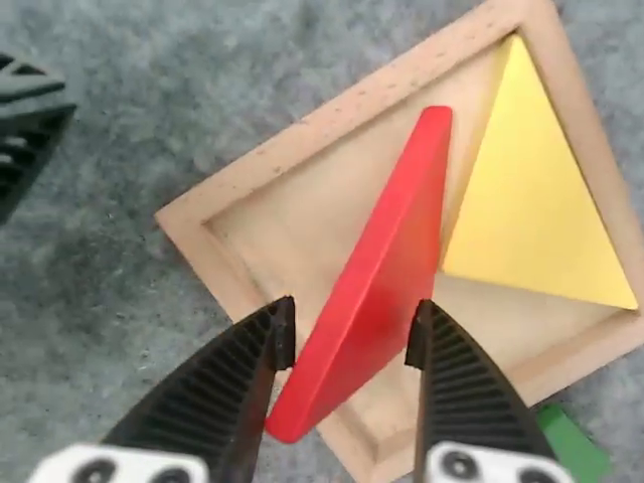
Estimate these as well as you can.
What's the range from the camera to the square wooden tray near [303, 132]?
Answer: Approx. 12.7 cm.
What distance is there between the yellow triangle near [523, 192] and the square wooden tray near [303, 132]?
Answer: Approx. 6.7 cm.
If I drew a straight line from the point at [165, 273] to the point at [255, 337], how long would it be?
Answer: Approx. 5.4 cm.
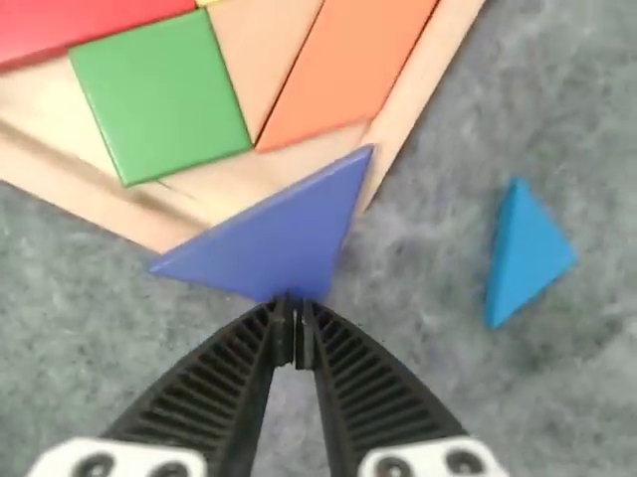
What's the range from the camera to the light blue triangle near [522, 254]?
Answer: Approx. 13.8 cm.
What distance is there between the dark blue triangle near [275, 239] and the light blue triangle near [522, 254]?
Answer: Approx. 7.6 cm.
If I drew a straight line from the point at [448, 174] to the point at [545, 325], how long would it be?
Answer: Approx. 6.3 cm.
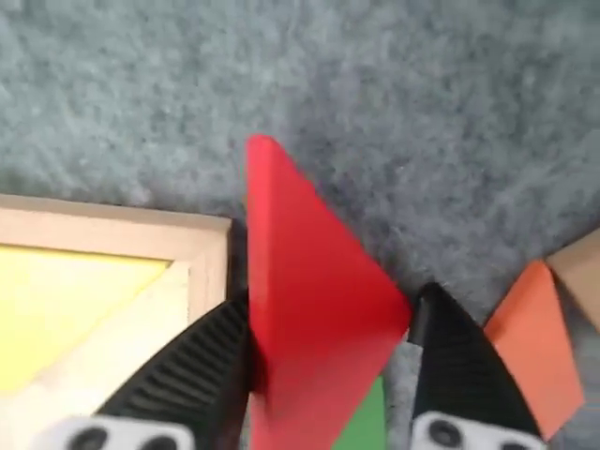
What's the range from the camera to the yellow triangle near [66, 300]?
Answer: Approx. 11.2 cm.
What distance is there between the red triangle near [314, 282] and the yellow triangle near [66, 300]?
Answer: Approx. 6.6 cm.
If I drew a straight line from the point at [209, 202] to the point at [156, 268], how long would it be?
Answer: Approx. 2.1 cm.
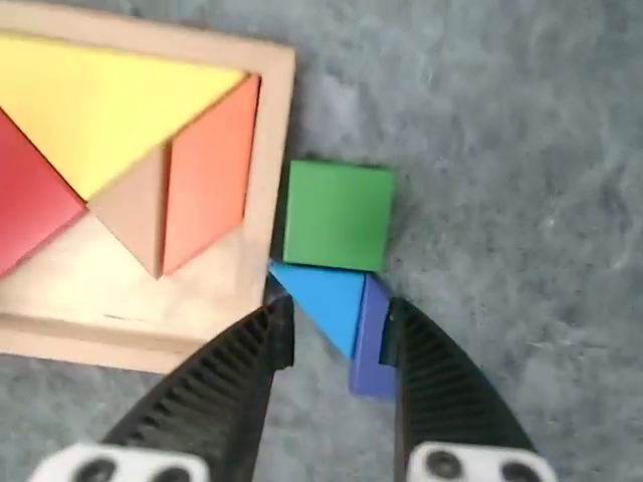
What's the range from the camera to the green square near [339, 215]?
Answer: Approx. 15.6 cm.
What distance is there between the point at [259, 210] and the green square near [339, 215]?
Answer: Approx. 2.7 cm.
If I drew a straight line from the blue triangle near [324, 293] to the point at [465, 217], how long would it be?
Answer: Approx. 5.8 cm.
